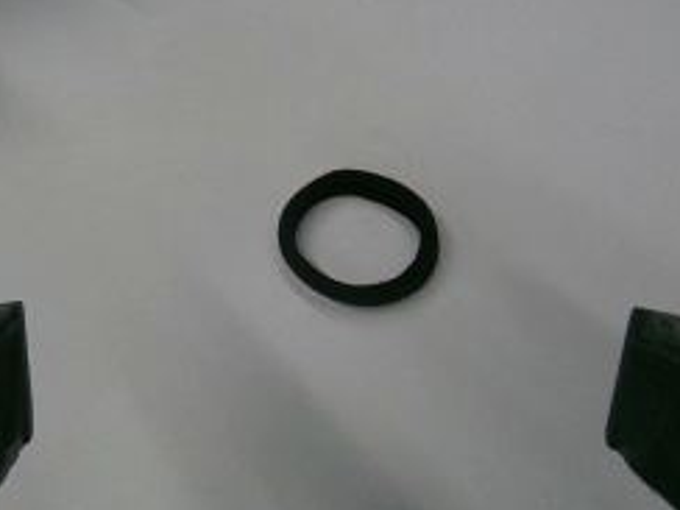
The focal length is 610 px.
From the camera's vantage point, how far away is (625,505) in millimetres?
138

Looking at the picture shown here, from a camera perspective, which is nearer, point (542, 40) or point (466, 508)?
point (466, 508)

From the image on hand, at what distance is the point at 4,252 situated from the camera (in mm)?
207

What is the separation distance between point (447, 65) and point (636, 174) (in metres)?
0.07

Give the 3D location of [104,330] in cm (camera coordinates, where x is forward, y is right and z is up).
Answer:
(18.3, -7.5, -2.4)

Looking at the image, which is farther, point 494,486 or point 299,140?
point 299,140

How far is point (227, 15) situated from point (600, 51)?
0.14m

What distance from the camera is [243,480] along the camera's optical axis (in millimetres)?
152

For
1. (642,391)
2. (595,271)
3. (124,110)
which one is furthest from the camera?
(124,110)

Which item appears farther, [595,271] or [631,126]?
[631,126]

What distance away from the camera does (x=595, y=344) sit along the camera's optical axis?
15.8cm

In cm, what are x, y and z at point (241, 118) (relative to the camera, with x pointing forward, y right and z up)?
(22.1, -3.7, 5.0)

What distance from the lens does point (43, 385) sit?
175mm

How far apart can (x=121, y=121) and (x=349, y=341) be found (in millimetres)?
134

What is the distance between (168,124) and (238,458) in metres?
0.13

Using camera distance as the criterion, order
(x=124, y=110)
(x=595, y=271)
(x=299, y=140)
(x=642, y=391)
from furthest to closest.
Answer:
(x=124, y=110) > (x=299, y=140) > (x=595, y=271) > (x=642, y=391)

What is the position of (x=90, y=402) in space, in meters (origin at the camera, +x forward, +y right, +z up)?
(0.170, -0.074, -0.044)

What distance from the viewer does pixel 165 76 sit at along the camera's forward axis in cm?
24.2

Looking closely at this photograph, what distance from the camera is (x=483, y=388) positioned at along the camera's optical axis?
0.16 metres

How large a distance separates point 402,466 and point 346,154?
3.99 inches

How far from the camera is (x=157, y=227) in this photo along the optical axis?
0.20m

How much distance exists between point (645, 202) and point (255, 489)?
0.13 m

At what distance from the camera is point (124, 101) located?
9.40 inches
